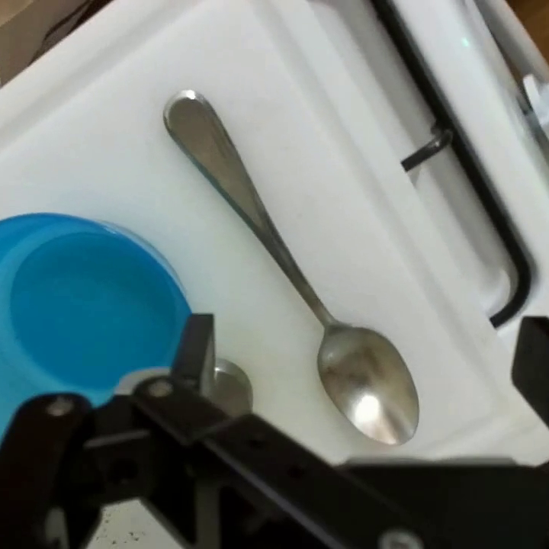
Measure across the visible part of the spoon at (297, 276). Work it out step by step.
Actual size ≈ 19.3 cm
Endpoints: (176, 94), (407, 440)
Size in the image = √((407 − 176)² + (440 − 94)²) = 416 px
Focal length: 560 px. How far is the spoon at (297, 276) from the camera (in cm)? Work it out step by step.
Distance from the camera = focal length × actual size ÷ size in the image = 560 × 19.3 ÷ 416 = 26.0 cm
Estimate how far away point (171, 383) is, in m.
0.117
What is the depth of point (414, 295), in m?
0.277
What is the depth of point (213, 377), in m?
0.150
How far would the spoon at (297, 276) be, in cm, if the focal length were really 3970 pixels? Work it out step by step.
Distance from the camera = focal length × actual size ÷ size in the image = 3970 × 19.3 ÷ 416 = 184.2 cm
